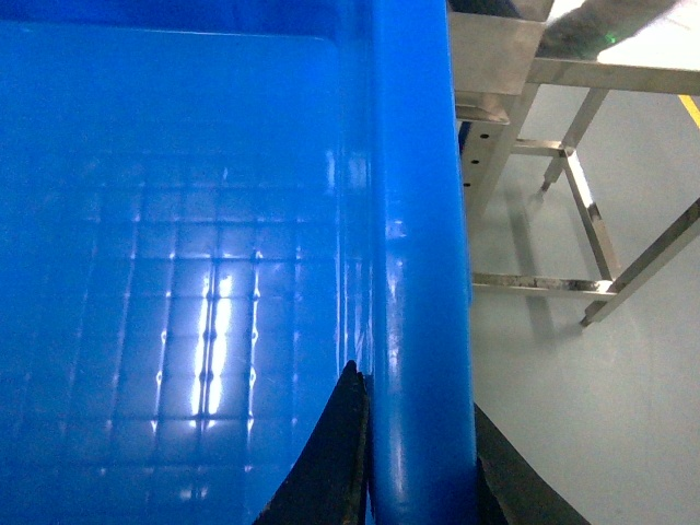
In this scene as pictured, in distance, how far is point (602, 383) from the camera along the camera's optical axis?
1080mm

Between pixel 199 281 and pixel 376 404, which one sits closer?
pixel 376 404

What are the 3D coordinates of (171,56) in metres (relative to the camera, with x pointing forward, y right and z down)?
(0.267, -0.114, -0.132)

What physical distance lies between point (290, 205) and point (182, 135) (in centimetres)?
7.9

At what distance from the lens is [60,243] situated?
0.764 feet

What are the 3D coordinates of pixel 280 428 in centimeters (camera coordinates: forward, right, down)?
(21.0, -3.7, 7.5)

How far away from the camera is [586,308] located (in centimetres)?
112.6

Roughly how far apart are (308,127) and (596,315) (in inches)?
40.47

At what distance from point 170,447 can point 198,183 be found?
13.9cm

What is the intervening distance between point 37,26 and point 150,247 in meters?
0.166

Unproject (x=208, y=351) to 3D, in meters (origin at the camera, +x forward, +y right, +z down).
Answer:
(0.219, -0.075, 0.040)

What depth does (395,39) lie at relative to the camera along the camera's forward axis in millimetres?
87

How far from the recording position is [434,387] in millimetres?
71

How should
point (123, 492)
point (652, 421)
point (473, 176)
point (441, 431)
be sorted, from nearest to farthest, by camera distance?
point (441, 431) → point (123, 492) → point (473, 176) → point (652, 421)

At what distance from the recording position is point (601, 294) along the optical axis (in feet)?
3.205

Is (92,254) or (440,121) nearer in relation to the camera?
(440,121)

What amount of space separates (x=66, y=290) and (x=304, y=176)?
13.9 cm

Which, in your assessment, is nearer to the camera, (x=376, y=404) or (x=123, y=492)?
(x=376, y=404)

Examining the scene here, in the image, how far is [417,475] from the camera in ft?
0.221

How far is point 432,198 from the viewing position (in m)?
0.077

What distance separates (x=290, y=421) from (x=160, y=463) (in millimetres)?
63

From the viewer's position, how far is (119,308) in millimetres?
226

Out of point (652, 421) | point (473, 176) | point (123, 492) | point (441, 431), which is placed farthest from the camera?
point (652, 421)
